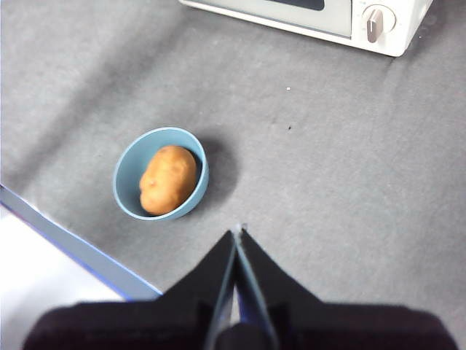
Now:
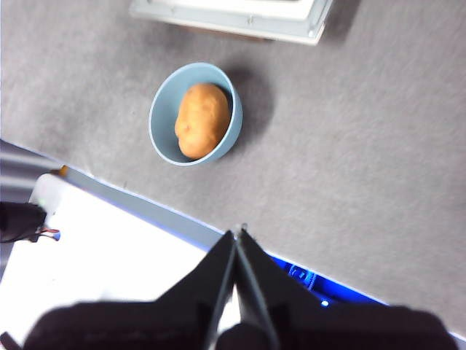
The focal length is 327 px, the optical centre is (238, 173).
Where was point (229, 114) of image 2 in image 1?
[196, 180]
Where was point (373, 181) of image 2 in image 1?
[313, 268]
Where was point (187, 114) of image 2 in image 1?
[156, 171]
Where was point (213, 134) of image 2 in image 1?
[177, 195]
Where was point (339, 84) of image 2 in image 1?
[297, 175]
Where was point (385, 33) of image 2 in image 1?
[340, 142]
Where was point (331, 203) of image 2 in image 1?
hidden
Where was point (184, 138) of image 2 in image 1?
[147, 193]
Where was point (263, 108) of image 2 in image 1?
[227, 180]
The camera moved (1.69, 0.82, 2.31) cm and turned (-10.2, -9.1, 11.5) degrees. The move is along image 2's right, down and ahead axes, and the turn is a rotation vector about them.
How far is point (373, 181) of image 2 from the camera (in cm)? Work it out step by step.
Same point in image 1: (313, 268)
Lens distortion: small
Without the rotation = (313, 268) rotated by (10.2, 9.1, -11.5) degrees = (379, 189)
Shift in y = 189 - 181 = 8 px, too small to triangulate
Depth by eye ≈ 32.6 cm
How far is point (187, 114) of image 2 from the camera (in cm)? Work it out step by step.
Same point in image 1: (156, 171)
Lens distortion: small
Without the rotation = (156, 171) rotated by (10.2, 9.1, -11.5) degrees = (204, 124)
Shift in x = 204 - 187 = 17 px
Pixels from centre = 204 - 238 = -34 px
Depth = (focal length · move right - pixels from centre · move ahead) / shift = (327 · 1.69 - (-34) · 2.31) / 17 = (552.63 - (-78.54)) / 17 = 631.17 / 17 = 37.1 cm
